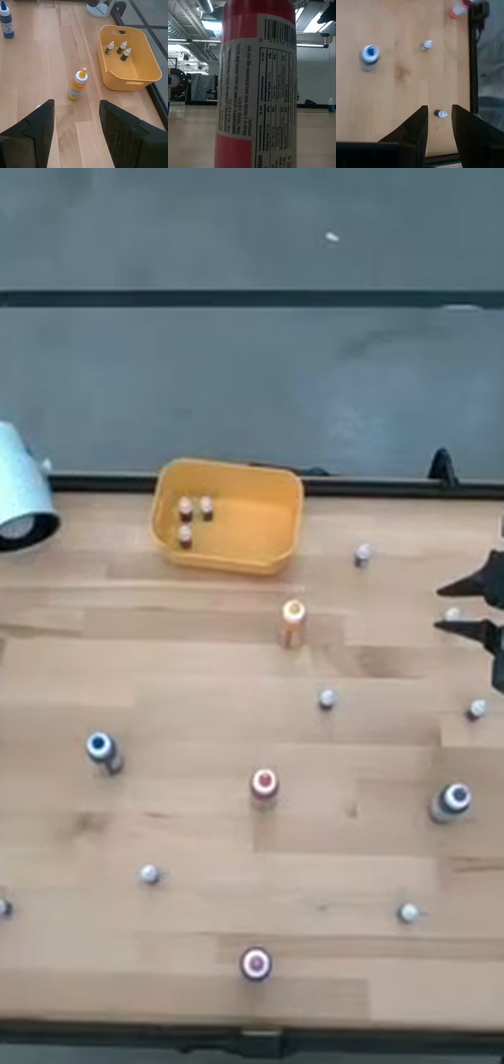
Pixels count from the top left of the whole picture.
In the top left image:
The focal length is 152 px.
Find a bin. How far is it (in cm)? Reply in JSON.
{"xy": [129, 61], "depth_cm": 50.7}
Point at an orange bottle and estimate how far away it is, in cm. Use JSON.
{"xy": [77, 86], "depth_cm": 34.8}
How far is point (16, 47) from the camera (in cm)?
47.7
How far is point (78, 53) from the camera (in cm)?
50.2
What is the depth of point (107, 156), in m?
0.344
